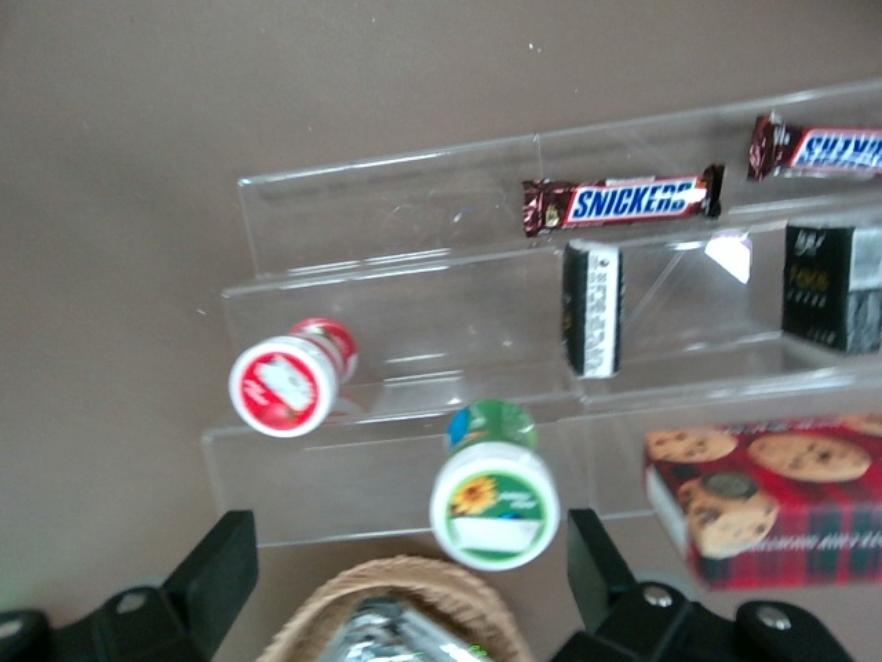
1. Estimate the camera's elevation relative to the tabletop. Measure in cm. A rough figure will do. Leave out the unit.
44
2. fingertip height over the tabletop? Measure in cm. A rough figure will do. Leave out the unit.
30
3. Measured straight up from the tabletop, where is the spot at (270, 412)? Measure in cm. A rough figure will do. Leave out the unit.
17
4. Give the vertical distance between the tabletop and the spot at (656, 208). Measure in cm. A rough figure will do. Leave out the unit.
5
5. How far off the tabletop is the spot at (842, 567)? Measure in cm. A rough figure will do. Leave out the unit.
24
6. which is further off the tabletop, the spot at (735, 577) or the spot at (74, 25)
spot at (735, 577)
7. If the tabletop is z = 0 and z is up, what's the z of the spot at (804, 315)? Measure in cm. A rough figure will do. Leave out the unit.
12
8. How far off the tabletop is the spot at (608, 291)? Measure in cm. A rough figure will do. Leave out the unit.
14
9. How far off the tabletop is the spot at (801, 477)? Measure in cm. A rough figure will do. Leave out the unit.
21
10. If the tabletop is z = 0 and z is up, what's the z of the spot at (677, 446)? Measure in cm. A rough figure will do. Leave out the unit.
17
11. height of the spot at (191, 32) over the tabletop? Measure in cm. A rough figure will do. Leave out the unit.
0
